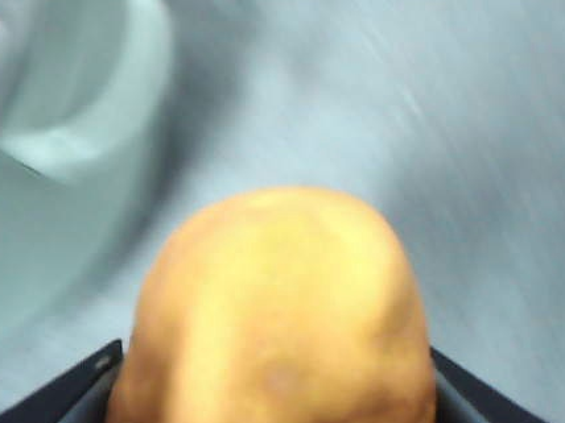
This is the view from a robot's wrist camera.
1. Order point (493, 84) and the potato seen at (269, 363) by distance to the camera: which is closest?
the potato seen at (269, 363)
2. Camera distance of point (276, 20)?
around 319 mm
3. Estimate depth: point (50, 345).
around 292 mm
